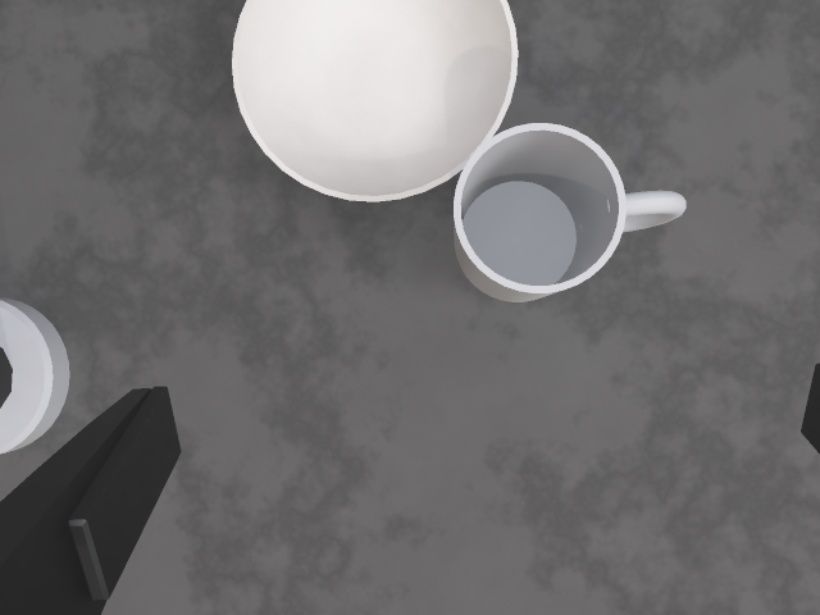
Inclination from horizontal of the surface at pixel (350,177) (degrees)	50°
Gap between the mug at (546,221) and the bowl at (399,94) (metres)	0.008 m
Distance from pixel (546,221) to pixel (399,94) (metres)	0.108 m
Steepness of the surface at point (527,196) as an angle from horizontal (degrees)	0°
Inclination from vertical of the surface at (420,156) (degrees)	50°
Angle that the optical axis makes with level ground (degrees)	86°
